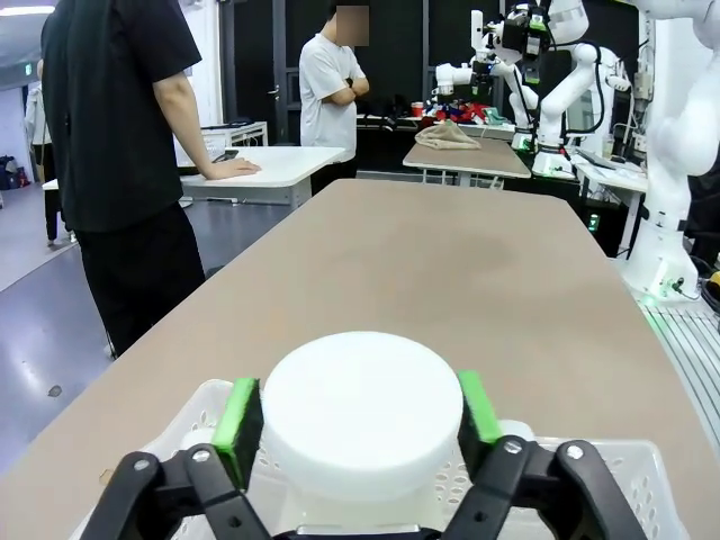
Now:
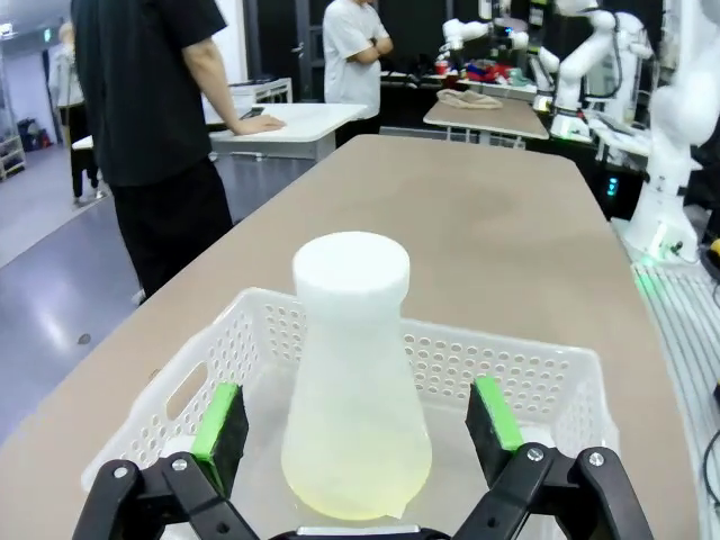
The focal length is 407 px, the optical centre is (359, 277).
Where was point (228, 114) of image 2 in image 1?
[200, 156]
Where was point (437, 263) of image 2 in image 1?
[437, 327]
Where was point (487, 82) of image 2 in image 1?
[463, 122]
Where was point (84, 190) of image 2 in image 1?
[59, 233]
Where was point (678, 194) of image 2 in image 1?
[679, 228]
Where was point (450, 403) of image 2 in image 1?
hidden
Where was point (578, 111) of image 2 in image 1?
[561, 148]
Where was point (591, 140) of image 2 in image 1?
[574, 176]
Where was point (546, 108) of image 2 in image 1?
[525, 146]
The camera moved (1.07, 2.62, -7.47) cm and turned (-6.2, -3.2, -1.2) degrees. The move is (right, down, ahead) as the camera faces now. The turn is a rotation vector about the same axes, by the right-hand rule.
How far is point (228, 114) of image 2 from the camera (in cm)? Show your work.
Match in image 1: (200, 156)
Lens distortion: too large to triangulate
Estimated depth ≈ 109.3 cm
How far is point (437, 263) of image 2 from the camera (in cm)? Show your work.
Match in image 1: (437, 327)
Lens distortion: small
Corrected for the turn = (437, 327) rotated by (6.2, 3.2, 1.2) degrees = (460, 285)
Disparity in x = 460 − 437 = 23 px
Pixels from centre = 460 − 359 = 101 px
Depth = (focal length × move right − pixels from centre × move ahead) / disparity = (407 × 1.07 − 101 × (-7.47)) / 23 = (435.49 − (-754.47)) / 23 = 1189.96 / 23 = 51.7 cm
